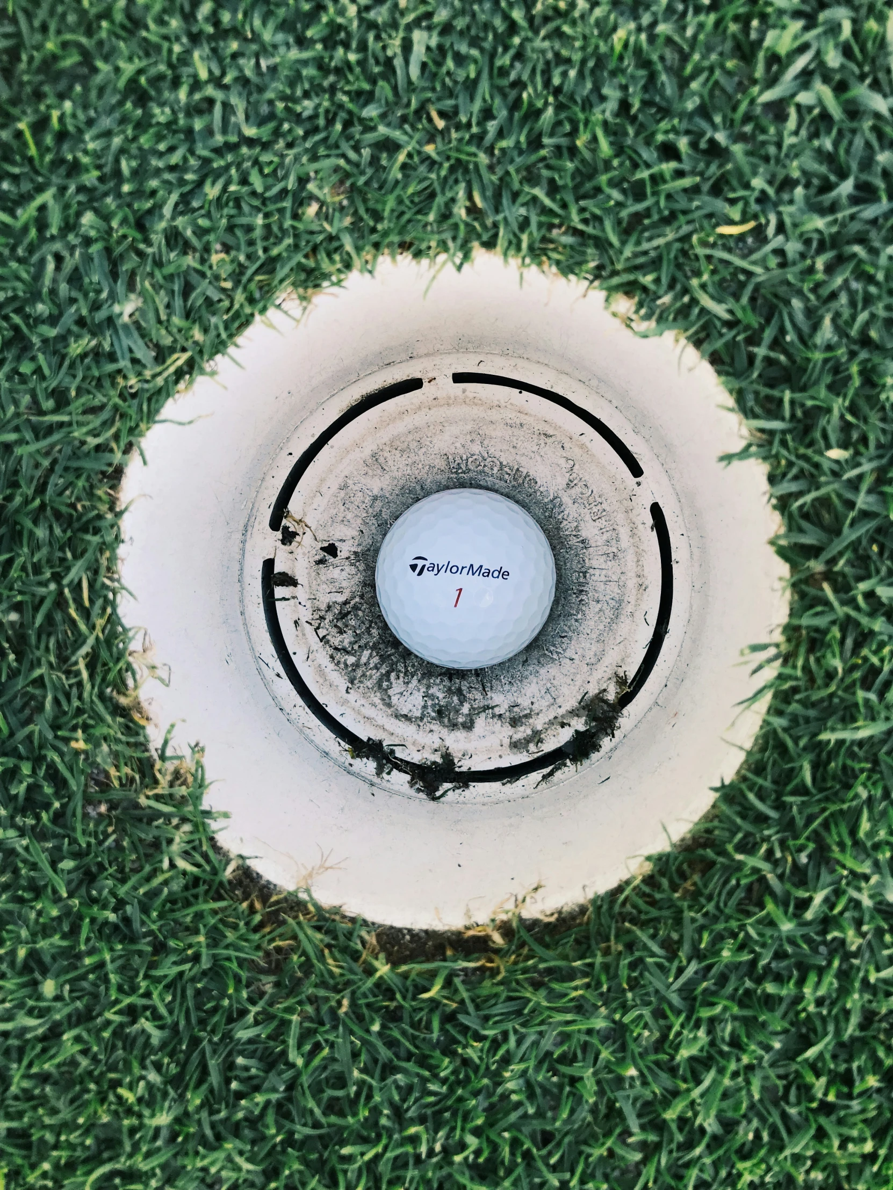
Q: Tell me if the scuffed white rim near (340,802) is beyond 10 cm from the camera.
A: Yes.
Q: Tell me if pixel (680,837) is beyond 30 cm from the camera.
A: No.
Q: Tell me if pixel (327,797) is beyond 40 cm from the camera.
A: No.
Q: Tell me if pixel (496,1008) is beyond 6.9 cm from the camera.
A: Yes.
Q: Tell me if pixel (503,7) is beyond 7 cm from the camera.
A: Yes.
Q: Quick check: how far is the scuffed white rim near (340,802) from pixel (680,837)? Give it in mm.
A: Just about 64 mm.
